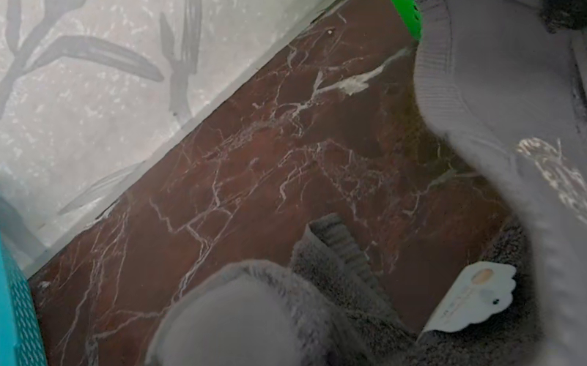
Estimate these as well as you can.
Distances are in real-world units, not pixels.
What distance separates the spot at x=157, y=303 from the spot at x=56, y=211?
A straight line from the spot at x=157, y=303 to the spot at x=56, y=211 would be 17.4cm long.
Estimate the true distance between the spot at x=67, y=61 and the spot at x=389, y=42.
Straight-line distance, the spot at x=67, y=61 to the spot at x=389, y=42: 29.5cm.
How far away from the viewer does the spot at x=157, y=303 sit?
From where the picture was taken, the spot at x=157, y=303 is about 38.7cm away.
What's the distance to the spot at x=125, y=64 from the camera position?
The camera depth at the spot at x=125, y=64 is 45.6cm.
The spot at x=284, y=238 is how far from the spot at x=176, y=158?
The 3D distance between the spot at x=176, y=158 and the spot at x=284, y=238 comes to 15.0cm.
